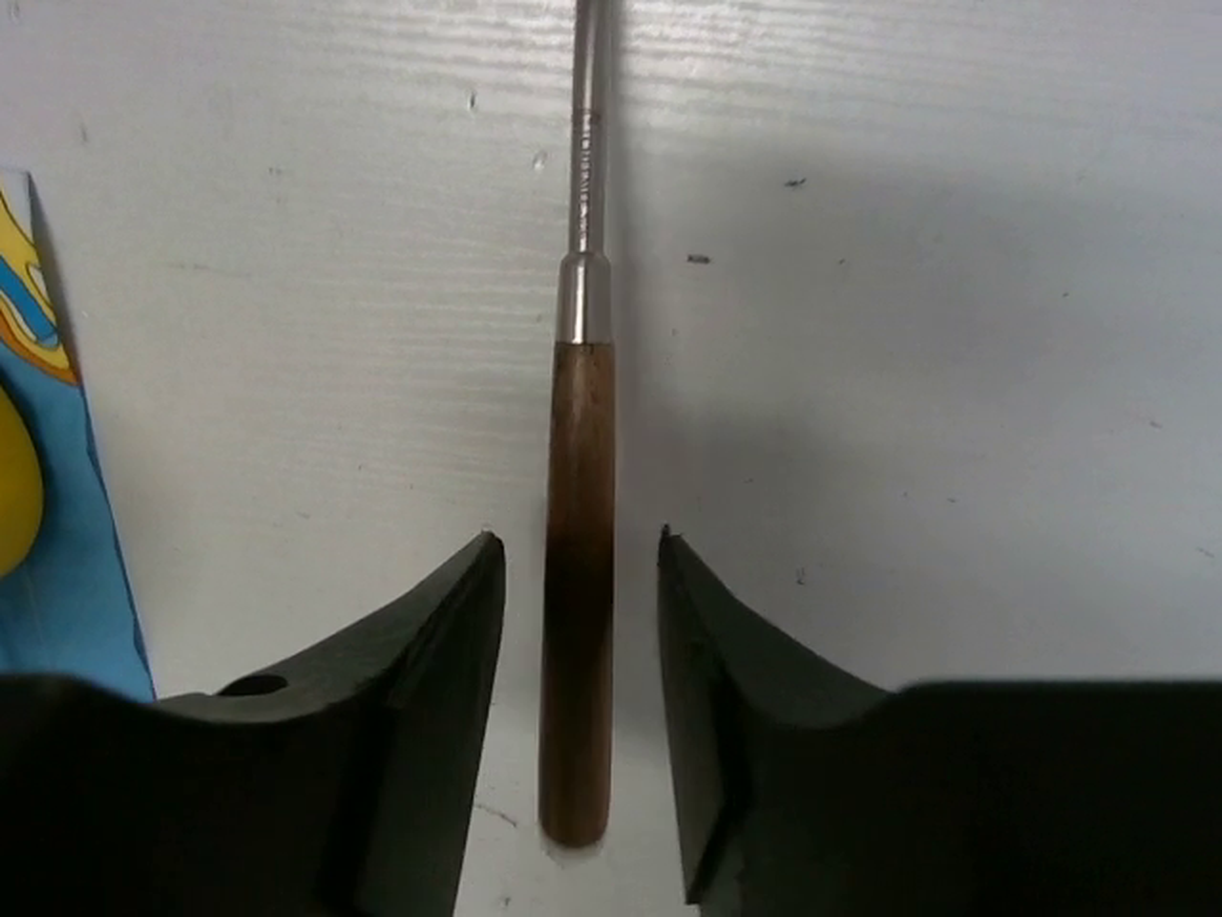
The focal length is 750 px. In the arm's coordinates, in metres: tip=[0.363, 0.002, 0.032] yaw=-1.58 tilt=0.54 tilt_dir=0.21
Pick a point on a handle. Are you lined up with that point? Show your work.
Handle: pixel (579, 574)
Going straight down, the gripper lands at: (579, 553)
Error right in the picture ≈ 0.004 m
Error up in the picture ≈ 0.006 m (measured parallel to the ground, though from here the point appears below the landing spot)
Picture right, in the arm's axes = (cos(yaw), sin(yaw)) = (cos(-1.58), sin(-1.58)) = (-0.009, -1.000)
Picture up, in the arm's axes = (-sin(yaw), cos(yaw)) = (1.000, -0.009)
Move = error right · picture right + error up · picture up = 0.004 · (-0.009, -1.000) + 0.006 · (1.000, -0.009) = (0.006, -0.004) m
Target = tip + move = (0.363, 0.002) + (0.006, -0.004) = (0.369, -0.002) m
Distance to move = √(0.006² + (-0.004)²) = 0.007 m
Lined up (within 0.02 m)? 0.007 < 0.02, so yes
